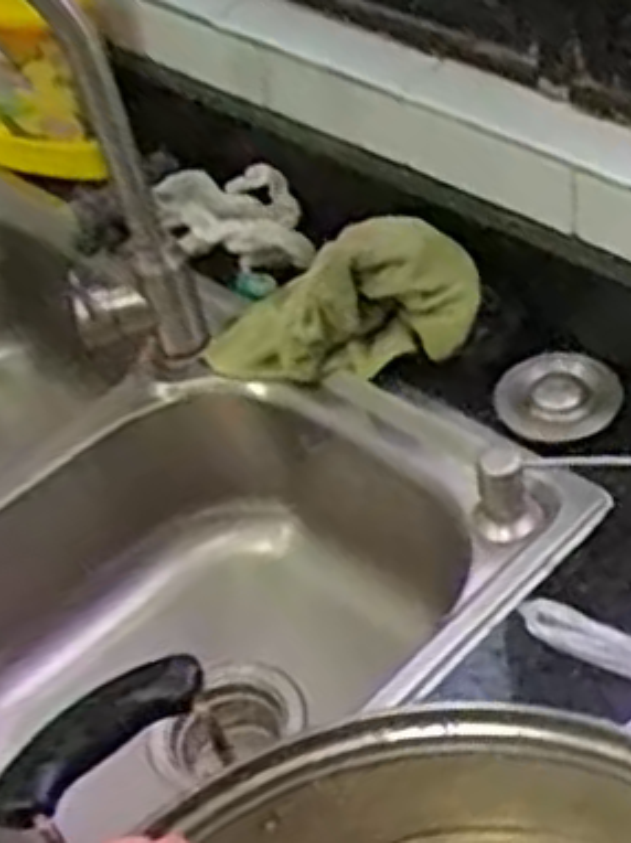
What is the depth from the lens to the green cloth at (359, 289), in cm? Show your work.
Edges: (202, 354), (480, 280)
True span parallel to the image plane ~ 20.4 cm
Span in the image = sqrt((480 - 202)**2 + (354 - 280)**2) = 288 px
Focal length ~ 1320 px
Depth = focal length * true span / span in the image = 1320 * 20.4 / 288 = 93.5 cm
